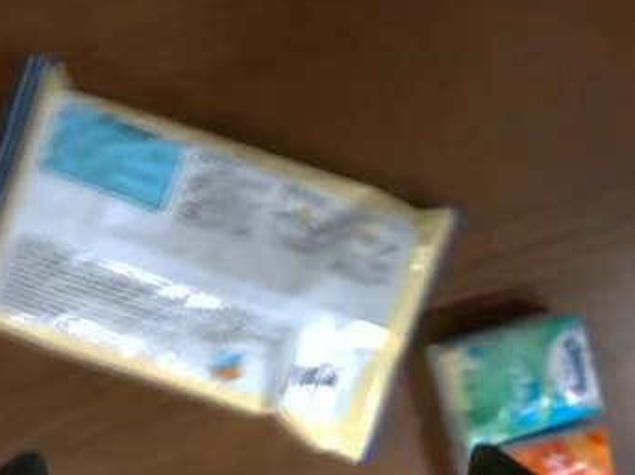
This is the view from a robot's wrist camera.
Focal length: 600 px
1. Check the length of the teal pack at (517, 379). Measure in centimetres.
7.6 cm
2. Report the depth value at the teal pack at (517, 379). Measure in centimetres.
29.4 cm
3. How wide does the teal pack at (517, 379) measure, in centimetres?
5.4 cm
